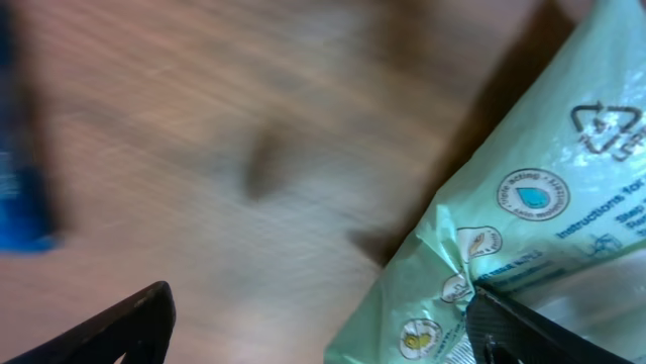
Q: From the wrist cam's point of view, where is the teal packet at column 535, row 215 relative to the gripper's aim, horizontally and vertically, in cm? No need to be exact.
A: right: 5 cm; up: 3 cm
